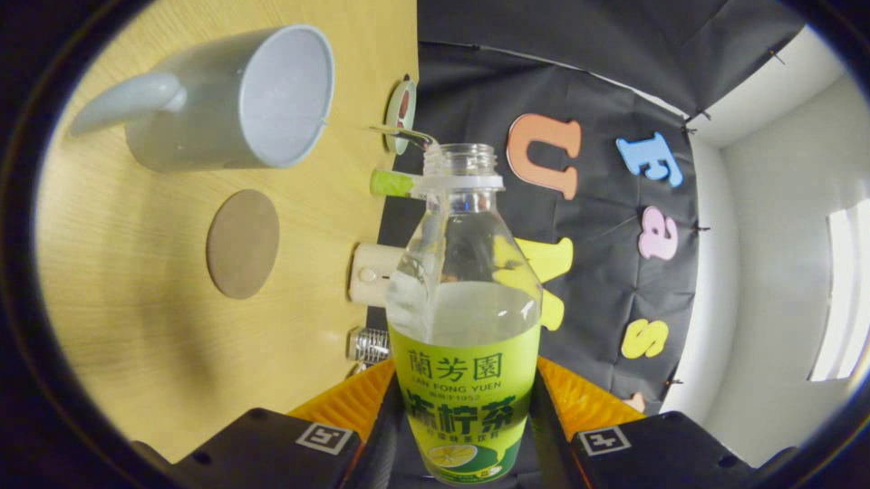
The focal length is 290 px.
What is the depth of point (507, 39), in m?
0.833
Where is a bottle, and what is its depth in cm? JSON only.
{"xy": [465, 293], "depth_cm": 9.5}
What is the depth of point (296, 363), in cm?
31.4
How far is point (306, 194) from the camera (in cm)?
29.4
